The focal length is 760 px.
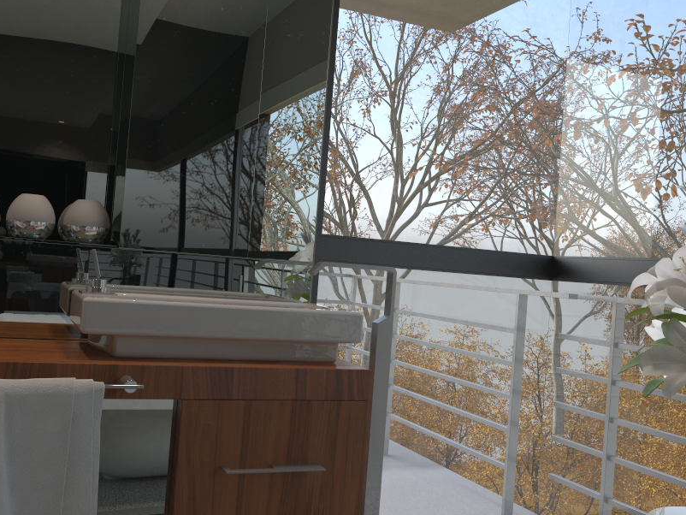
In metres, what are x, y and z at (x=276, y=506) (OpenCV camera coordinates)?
(-0.17, 0.64, 1.94)

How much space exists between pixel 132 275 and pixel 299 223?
22.0 inches

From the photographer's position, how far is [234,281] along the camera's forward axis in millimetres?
2366

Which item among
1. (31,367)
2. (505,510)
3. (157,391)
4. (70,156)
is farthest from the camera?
(505,510)

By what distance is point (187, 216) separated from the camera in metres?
2.28

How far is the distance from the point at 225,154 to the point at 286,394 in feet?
2.63

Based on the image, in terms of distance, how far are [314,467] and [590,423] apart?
52.0 m

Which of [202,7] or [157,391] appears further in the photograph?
[202,7]

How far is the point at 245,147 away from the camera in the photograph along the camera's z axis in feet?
7.72

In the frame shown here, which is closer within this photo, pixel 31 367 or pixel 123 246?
pixel 31 367

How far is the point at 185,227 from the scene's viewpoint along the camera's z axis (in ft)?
7.48

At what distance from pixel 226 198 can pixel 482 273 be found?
1.00 meters

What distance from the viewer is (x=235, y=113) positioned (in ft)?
7.67

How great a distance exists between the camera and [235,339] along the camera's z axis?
6.42 ft

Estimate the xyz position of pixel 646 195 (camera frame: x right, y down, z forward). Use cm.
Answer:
(438, -90, 1110)

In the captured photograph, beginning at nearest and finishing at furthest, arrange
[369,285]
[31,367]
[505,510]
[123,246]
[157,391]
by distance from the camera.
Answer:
[31,367] → [157,391] → [123,246] → [369,285] → [505,510]

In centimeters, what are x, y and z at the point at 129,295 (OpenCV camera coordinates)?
(-60, 11, 212)

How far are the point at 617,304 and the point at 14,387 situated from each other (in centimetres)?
655

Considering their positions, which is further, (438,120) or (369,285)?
(438,120)

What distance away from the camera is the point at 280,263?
243 centimetres

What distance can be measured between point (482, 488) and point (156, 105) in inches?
256

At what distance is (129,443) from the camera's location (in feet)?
6.02

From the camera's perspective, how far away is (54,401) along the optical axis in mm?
1630
